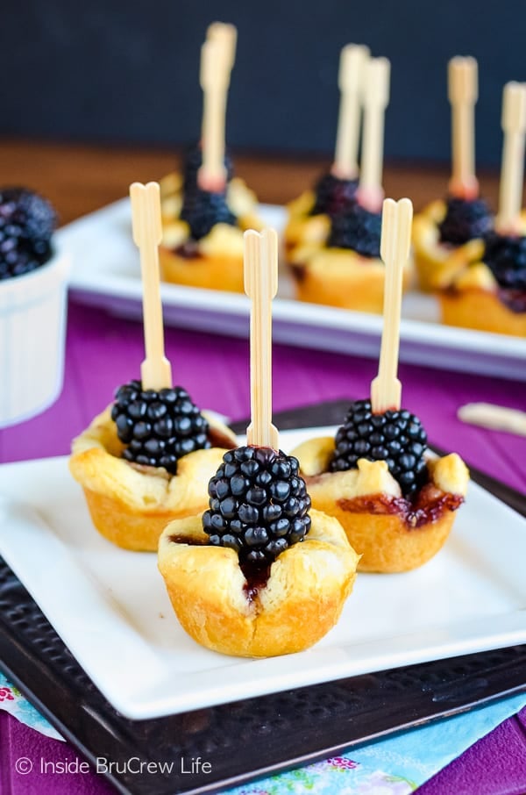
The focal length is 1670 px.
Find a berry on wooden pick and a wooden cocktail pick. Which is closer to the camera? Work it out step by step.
Berry on wooden pick: pixel (153, 396), depth ≈ 45.1 cm
Wooden cocktail pick: pixel (260, 333), depth ≈ 39.8 cm
Compare the depths: 39.8 < 45.1
Answer: wooden cocktail pick
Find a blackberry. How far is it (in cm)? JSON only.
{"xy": [257, 504], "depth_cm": 39.9}
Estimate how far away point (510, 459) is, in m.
0.537
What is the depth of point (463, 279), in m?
0.603
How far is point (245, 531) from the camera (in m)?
0.401
